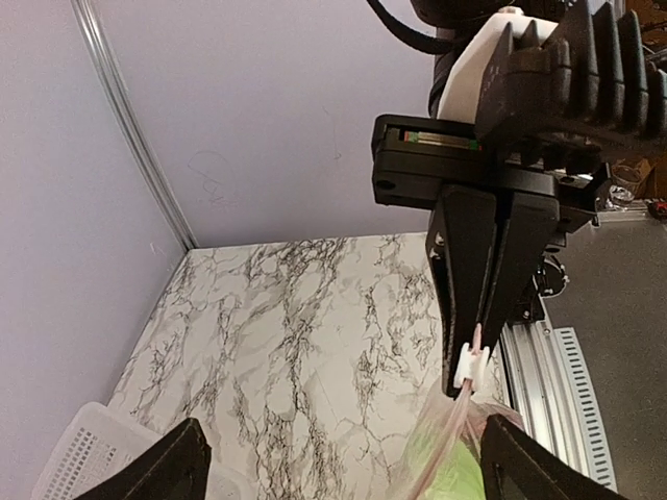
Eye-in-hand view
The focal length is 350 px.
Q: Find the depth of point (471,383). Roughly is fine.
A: About 12 centimeters.
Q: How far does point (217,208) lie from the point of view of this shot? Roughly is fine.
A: It's 83 centimeters away.
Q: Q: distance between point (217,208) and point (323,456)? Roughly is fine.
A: 62 centimeters or so.
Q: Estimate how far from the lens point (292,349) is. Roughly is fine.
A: Around 59 centimeters.
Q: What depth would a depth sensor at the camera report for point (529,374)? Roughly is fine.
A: I'd estimate 46 centimeters.
